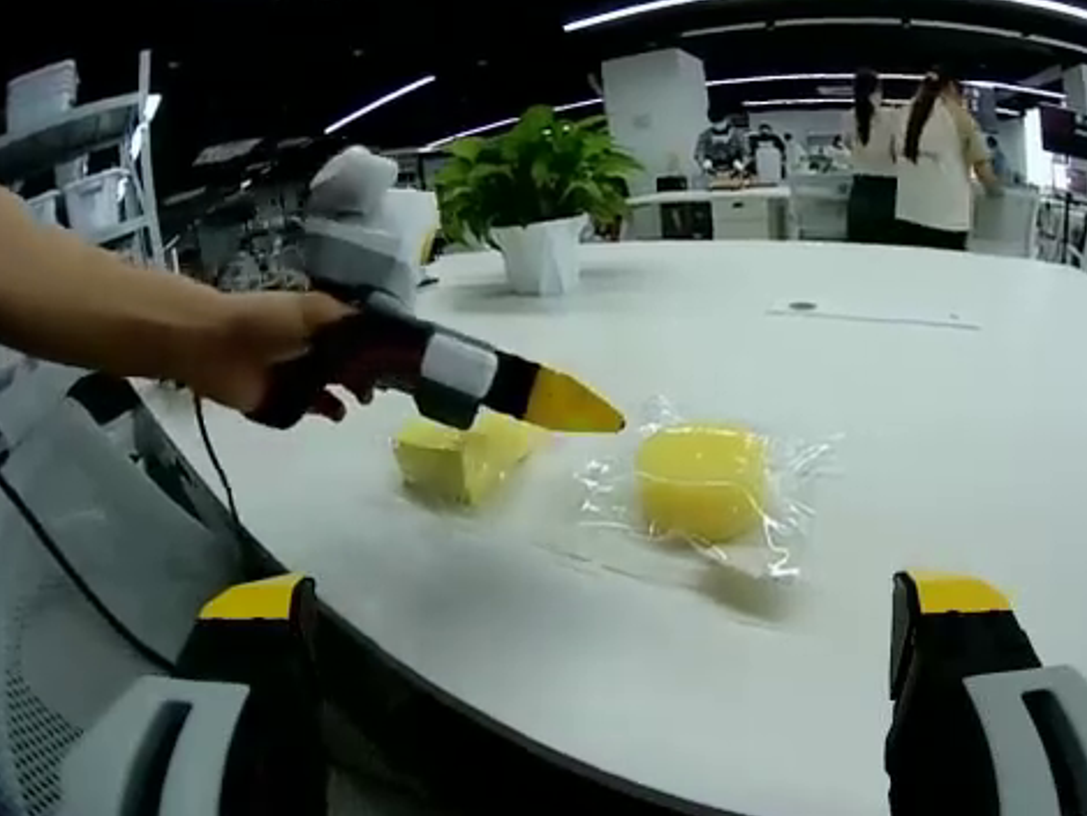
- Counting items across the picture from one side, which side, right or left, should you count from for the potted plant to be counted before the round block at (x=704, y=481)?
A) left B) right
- A
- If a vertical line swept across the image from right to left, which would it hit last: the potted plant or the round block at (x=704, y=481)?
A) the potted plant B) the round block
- A
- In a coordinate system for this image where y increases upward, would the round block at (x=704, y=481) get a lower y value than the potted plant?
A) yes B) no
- A
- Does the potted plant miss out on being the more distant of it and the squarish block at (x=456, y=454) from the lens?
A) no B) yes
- A
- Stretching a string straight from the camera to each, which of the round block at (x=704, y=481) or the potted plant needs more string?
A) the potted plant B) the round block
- A
